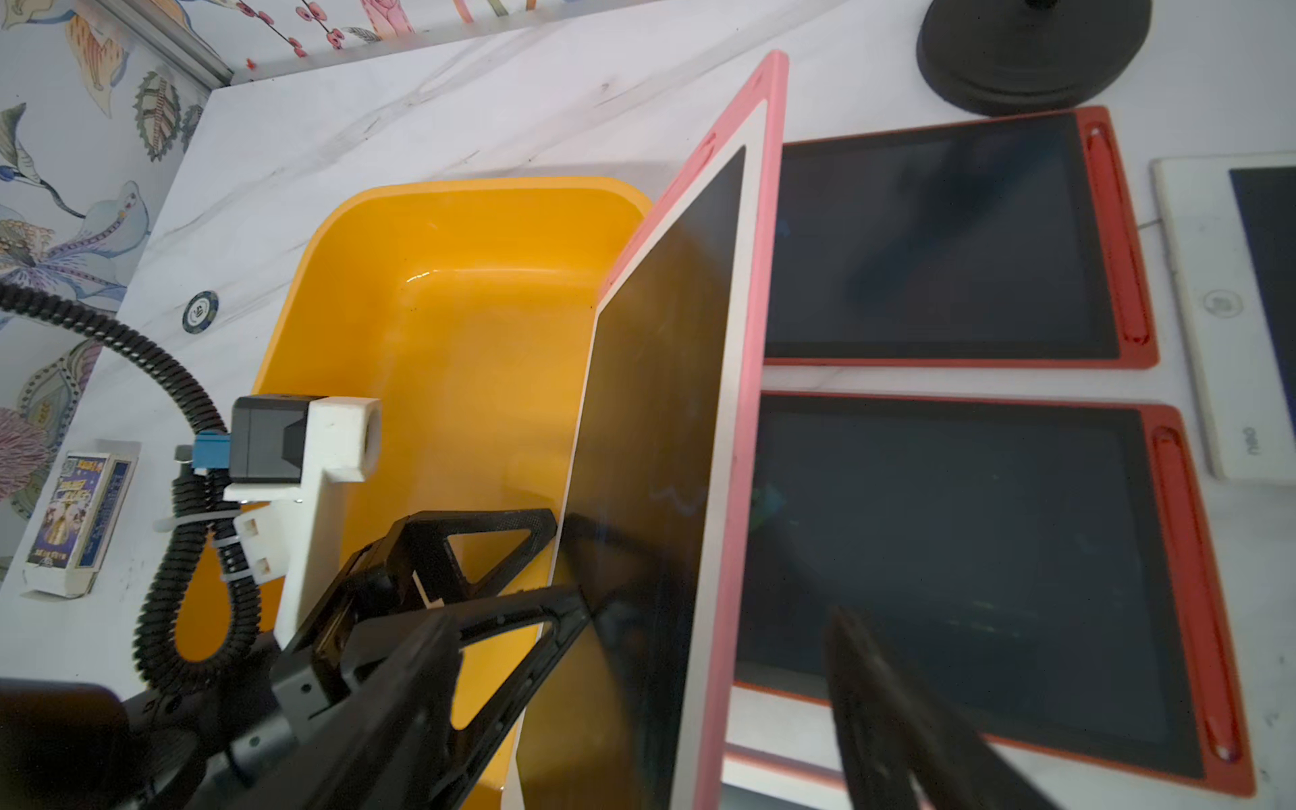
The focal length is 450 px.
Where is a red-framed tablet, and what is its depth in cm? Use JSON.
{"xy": [956, 246], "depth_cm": 25.7}
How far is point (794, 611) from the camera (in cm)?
23.0
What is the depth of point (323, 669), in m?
0.153
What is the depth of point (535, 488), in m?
0.284
